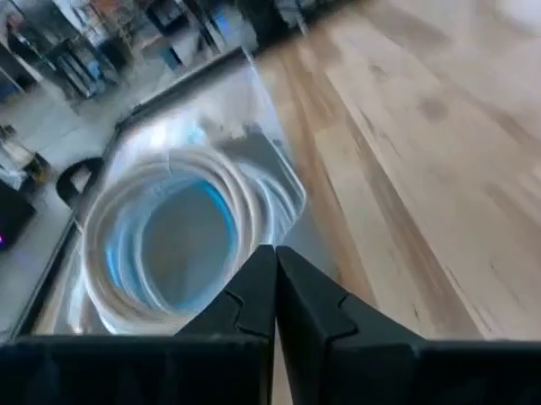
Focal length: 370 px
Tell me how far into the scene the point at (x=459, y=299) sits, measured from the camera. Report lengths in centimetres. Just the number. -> 21.6
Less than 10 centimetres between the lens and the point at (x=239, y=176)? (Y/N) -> N
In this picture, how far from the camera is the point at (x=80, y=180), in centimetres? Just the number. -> 62.8
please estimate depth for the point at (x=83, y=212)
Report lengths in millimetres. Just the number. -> 547
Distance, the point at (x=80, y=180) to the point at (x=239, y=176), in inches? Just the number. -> 19.8
